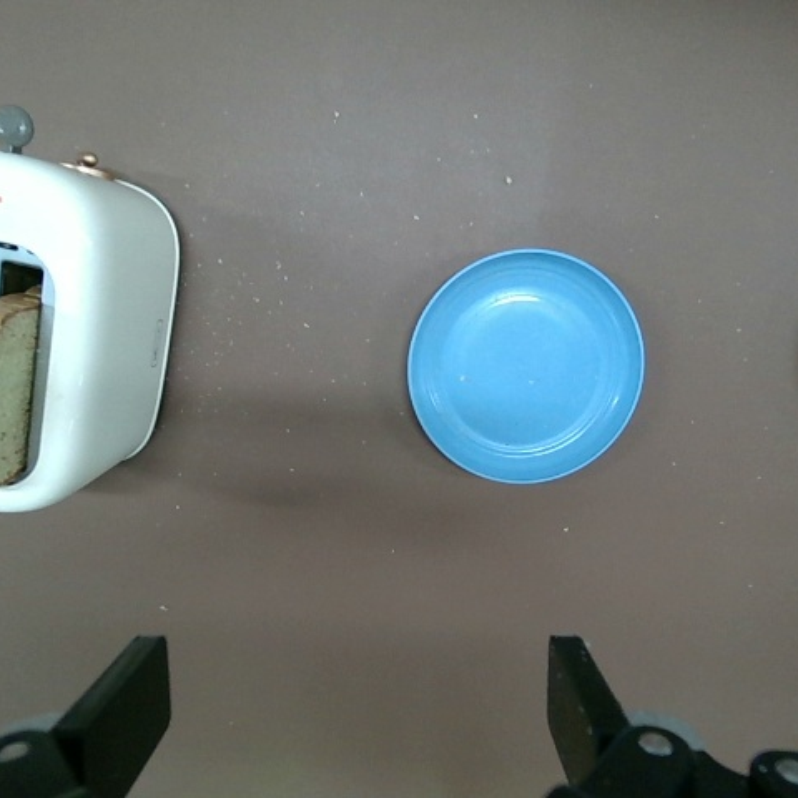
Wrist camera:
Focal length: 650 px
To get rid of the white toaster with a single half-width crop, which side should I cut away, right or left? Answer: left
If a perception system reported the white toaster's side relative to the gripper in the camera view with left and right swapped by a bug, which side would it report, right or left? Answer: right
